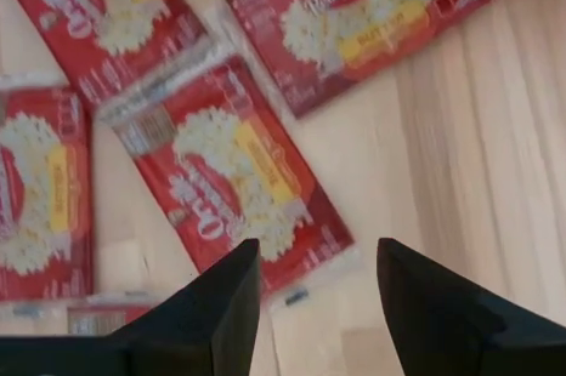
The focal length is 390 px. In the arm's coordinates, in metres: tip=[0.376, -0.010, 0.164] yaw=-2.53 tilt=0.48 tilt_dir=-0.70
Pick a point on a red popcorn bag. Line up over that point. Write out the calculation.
Red popcorn bag: pixel (23, 178)
Spot straight below the gripper: (332, 236)
Gap right in the picture ≈ -0.224 m
Gap up in the picture ≈ 0.040 m
Picture right, in the arm's axes = (cos(yaw), sin(yaw)) = (cos(-2.53), sin(-2.53)) = (-0.819, -0.574)
Picture up, in the arm's axes = (-sin(yaw), cos(yaw)) = (0.574, -0.819)
Move = gap right · picture right + gap up · picture up = -0.224 · (-0.819, -0.574) + 0.040 · (0.574, -0.819) = (0.206, 0.096) m
Target = tip + move = (0.376, -0.010) + (0.206, 0.096) = (0.582, 0.086) m
Length of the move = √(0.206² + 0.096²) = 0.227 m
Lined up to begin with (within 0.02 m)? 0.227 ≥ 0.02, so no
